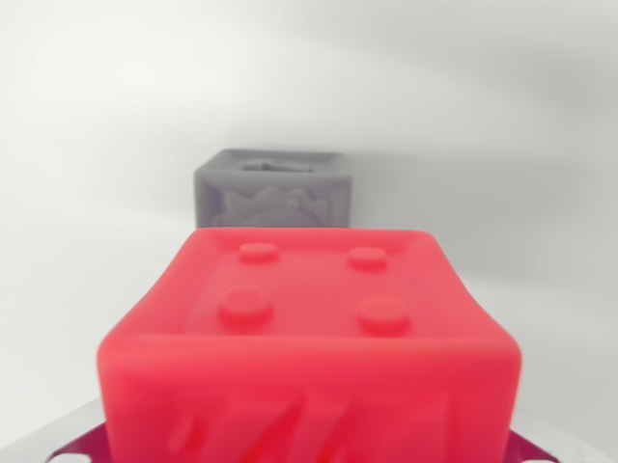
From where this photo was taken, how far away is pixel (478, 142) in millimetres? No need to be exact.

214

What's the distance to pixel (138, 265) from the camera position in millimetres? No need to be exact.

231

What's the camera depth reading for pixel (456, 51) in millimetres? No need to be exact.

203

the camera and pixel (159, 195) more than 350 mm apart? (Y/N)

N

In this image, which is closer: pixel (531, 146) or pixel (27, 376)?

pixel (531, 146)

